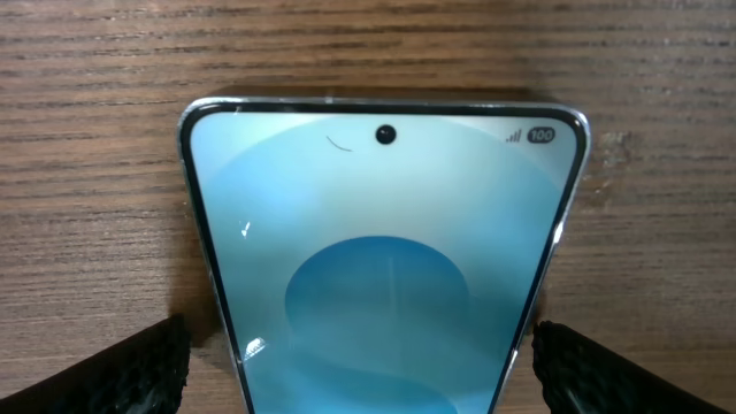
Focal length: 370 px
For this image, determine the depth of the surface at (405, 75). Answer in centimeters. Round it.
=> 7 cm
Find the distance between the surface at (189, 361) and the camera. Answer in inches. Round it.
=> 4 in
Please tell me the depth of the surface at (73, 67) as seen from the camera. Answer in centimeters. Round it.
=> 6 cm
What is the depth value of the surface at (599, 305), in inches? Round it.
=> 4 in
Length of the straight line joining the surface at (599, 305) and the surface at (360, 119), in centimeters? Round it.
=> 8 cm
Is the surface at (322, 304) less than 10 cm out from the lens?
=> Yes
